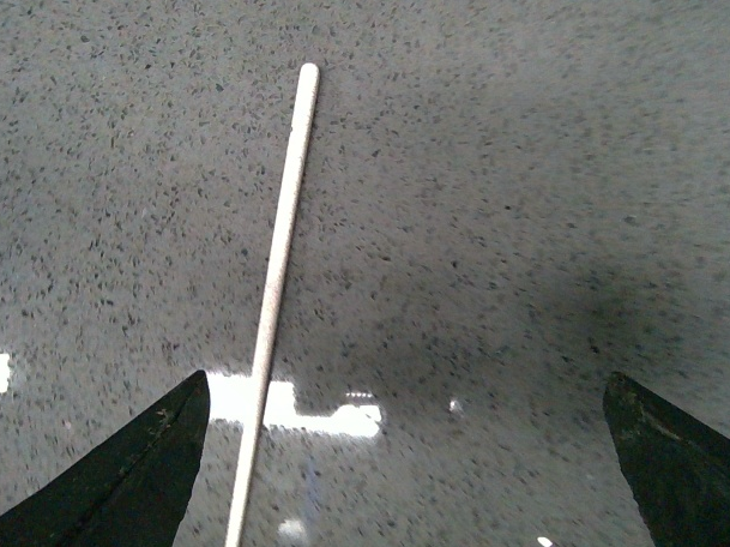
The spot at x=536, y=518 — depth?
about 0.179 meters
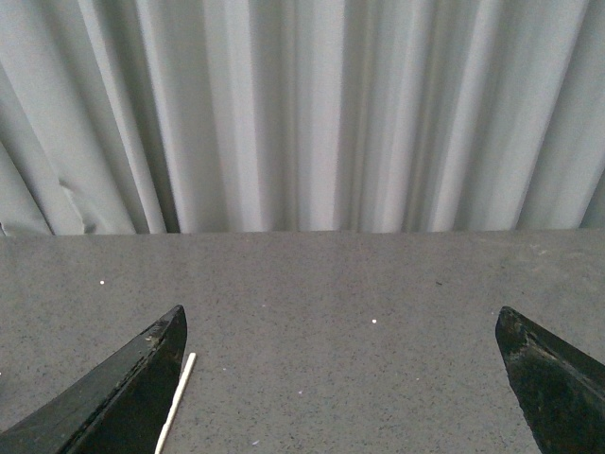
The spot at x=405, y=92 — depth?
about 0.586 meters
